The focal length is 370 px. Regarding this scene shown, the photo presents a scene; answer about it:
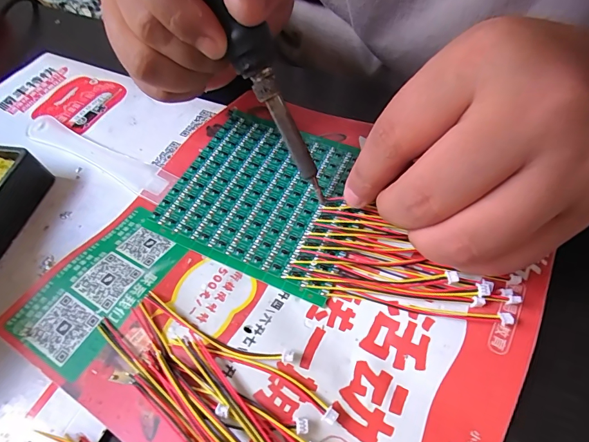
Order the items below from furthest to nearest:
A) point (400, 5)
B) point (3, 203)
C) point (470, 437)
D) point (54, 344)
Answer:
point (400, 5), point (3, 203), point (54, 344), point (470, 437)

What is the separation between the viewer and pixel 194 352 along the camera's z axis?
14.9cm

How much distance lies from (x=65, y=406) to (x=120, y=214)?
3.70 inches

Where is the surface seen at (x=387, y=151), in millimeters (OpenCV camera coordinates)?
(36, -27, 145)

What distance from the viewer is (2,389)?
15.4 centimetres

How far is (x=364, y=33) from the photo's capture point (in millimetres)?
260

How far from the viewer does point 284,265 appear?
0.175m

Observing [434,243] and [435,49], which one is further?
[435,49]

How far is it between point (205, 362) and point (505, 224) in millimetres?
119

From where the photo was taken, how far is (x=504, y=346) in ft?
0.480

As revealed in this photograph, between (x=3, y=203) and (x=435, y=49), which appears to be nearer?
(x=3, y=203)

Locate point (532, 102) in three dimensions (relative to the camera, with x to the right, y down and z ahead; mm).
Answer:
(71, -36, 114)

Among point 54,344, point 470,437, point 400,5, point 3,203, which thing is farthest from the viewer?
point 400,5

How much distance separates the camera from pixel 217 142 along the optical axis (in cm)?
21.9

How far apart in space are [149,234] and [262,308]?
0.074 m

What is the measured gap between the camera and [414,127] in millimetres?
137

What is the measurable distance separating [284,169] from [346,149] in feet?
0.122

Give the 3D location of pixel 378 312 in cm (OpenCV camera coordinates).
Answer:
(3.6, 3.9, 16.0)

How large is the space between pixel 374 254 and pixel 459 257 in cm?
4.7

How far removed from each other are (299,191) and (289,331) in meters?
0.075

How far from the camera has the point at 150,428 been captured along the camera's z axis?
140 millimetres

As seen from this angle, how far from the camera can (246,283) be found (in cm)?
17.4
